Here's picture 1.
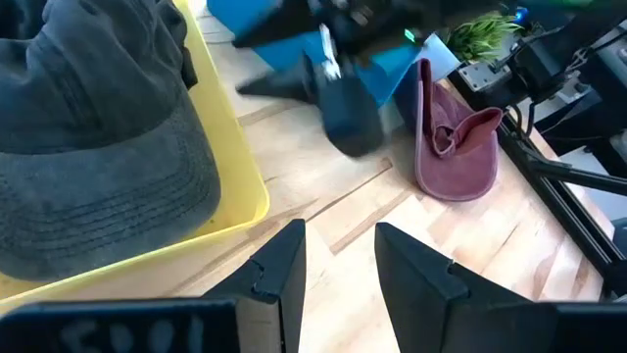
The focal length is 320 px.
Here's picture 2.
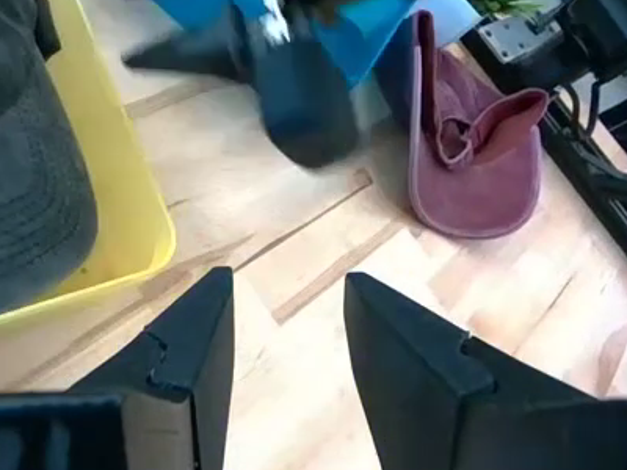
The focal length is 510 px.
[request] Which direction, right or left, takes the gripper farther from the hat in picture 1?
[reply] left
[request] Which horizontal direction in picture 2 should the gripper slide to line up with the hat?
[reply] right
